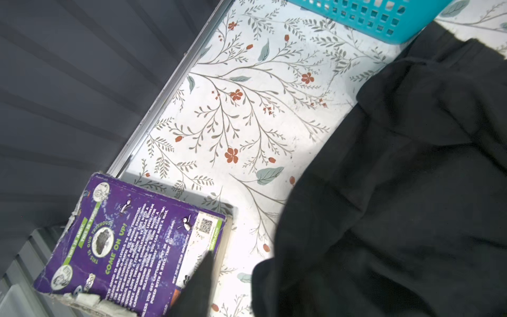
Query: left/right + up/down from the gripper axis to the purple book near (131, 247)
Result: Left by 0.130 meters, then down by 0.078 meters
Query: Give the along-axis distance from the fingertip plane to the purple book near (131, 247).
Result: 0.072 meters
